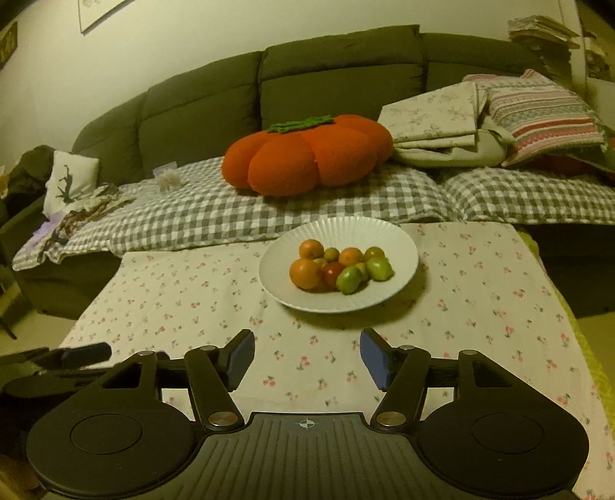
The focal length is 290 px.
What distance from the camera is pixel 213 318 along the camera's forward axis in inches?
14.80

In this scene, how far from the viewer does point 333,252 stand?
1.345ft

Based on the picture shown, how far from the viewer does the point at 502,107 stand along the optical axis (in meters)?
0.479

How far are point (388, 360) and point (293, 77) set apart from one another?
1.041 metres

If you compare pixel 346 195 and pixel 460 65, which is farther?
pixel 460 65

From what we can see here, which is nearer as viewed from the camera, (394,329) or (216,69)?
(394,329)

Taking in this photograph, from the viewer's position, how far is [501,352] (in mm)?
248

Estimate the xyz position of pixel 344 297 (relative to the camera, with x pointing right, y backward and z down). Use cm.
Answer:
(4.4, -34.5, 3.8)

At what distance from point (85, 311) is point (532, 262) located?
0.785 m

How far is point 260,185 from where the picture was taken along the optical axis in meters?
0.492

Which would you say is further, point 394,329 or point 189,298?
point 189,298

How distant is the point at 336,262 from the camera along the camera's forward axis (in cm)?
37.7

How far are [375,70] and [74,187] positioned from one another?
138.3 centimetres

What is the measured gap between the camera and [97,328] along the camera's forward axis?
1.304 ft

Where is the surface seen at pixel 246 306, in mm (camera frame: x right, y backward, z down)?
(-86, -387, 55)

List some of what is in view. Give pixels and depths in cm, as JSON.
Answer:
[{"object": "white ribbed plate", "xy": [399, 239], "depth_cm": 39.2}, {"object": "cherry-print tablecloth", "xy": [480, 289], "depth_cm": 32.8}, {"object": "orange pumpkin cushion", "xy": [307, 157], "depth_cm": 47.0}]

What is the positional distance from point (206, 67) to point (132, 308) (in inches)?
40.93

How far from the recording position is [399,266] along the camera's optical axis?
1.167 ft
